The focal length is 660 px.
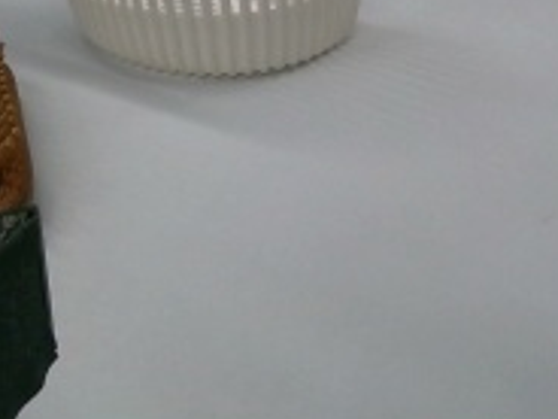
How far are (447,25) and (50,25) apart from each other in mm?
205

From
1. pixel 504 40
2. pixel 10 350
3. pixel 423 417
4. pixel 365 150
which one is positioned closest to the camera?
pixel 10 350

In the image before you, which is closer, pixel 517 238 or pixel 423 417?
pixel 423 417

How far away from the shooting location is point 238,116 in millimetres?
267

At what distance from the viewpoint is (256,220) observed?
0.22 meters

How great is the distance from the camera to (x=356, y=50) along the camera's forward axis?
0.31 m

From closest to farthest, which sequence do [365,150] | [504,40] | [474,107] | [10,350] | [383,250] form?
[10,350]
[383,250]
[365,150]
[474,107]
[504,40]

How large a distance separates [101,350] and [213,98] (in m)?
0.13

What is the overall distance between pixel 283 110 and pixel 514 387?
0.15 m

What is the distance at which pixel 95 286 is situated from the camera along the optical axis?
194 millimetres

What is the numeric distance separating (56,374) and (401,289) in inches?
3.80

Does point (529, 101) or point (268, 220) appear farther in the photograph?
point (529, 101)

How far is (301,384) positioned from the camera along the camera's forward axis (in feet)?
0.54

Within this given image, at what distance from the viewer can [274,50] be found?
28.4cm

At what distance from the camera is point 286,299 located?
188 mm

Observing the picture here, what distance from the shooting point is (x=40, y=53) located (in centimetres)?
31.9

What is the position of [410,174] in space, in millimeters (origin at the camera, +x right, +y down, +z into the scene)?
(46, -12, 232)

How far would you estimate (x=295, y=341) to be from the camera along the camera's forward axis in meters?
0.18

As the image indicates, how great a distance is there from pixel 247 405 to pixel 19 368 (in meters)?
0.09

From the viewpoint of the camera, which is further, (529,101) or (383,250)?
(529,101)

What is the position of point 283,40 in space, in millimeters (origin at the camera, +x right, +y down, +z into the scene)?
(2, -72, 282)

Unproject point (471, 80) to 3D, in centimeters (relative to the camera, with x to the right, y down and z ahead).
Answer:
(8.2, -5.5, 28.1)

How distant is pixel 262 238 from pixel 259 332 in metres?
0.04
